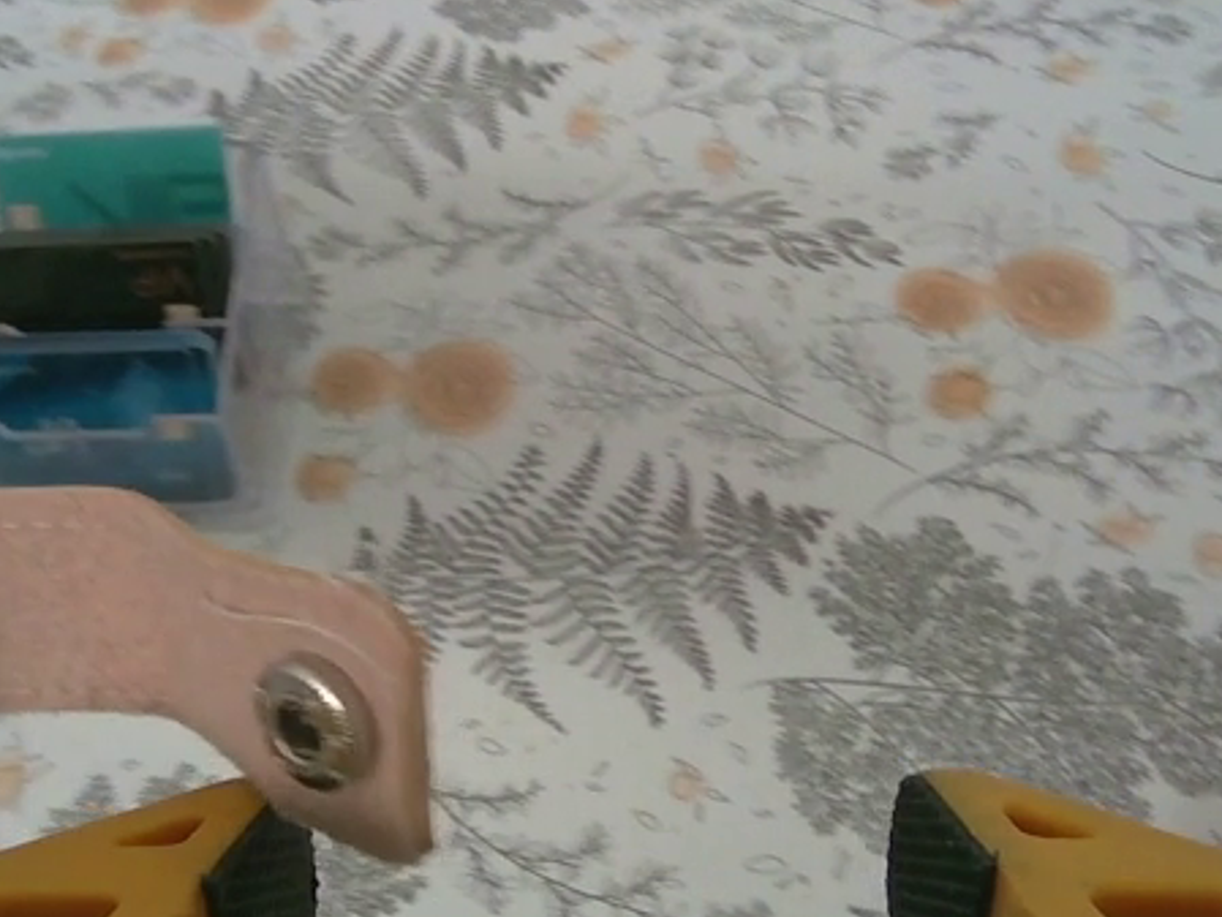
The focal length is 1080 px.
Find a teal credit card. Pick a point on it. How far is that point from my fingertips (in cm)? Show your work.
Where the fingertips would meet: at (602, 829), depth ≈ 9.4 cm
Teal credit card: at (142, 180), depth ≈ 36.6 cm
Ahead = object depth − fingertip depth = 36.6 − 9.4 = 27.2 cm
Right of the fingertips ≈ -15.6 cm
Down from the fingertips ≈ -12.2 cm
Distance = √(ahead² + right² + down²) = √(27.2² + (-15.6)² + (-12.2)²) = 33.6 cm
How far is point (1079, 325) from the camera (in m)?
0.377
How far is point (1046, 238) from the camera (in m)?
0.395
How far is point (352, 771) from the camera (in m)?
0.079
